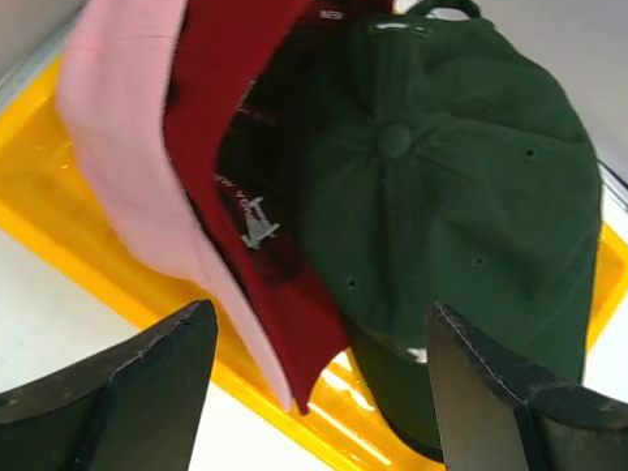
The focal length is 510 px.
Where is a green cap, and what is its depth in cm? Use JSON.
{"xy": [441, 176], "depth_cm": 23.9}
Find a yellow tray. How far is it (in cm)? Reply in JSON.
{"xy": [17, 176], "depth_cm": 29.0}
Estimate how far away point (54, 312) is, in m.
0.322
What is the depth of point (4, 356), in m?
0.315
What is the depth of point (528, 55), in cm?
40.3
